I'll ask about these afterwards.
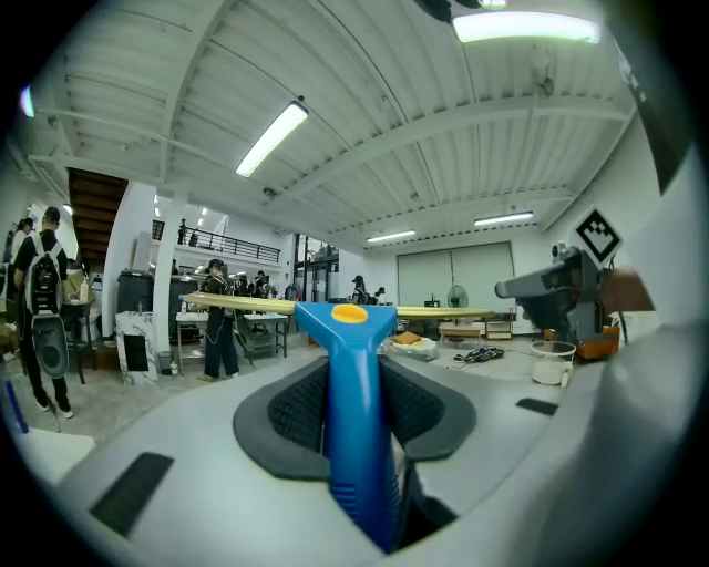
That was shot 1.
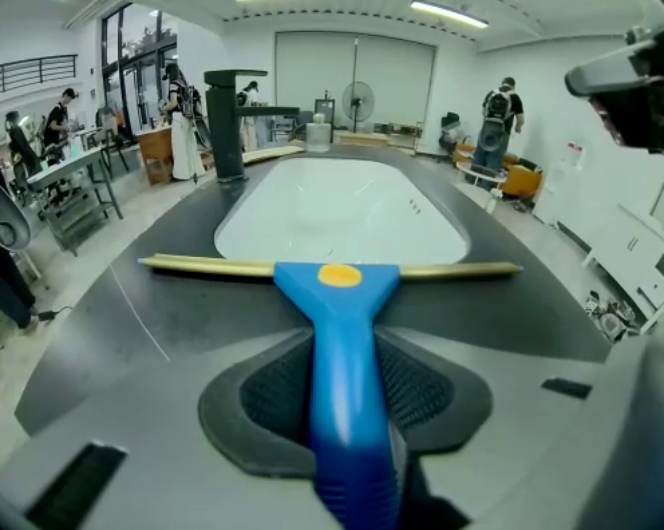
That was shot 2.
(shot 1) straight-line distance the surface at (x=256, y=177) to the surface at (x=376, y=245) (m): 4.06
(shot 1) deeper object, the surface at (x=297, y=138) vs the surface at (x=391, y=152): surface at (x=391, y=152)
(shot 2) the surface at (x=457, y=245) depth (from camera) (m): 0.20
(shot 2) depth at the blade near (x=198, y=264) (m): 0.15
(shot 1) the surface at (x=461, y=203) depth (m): 2.65
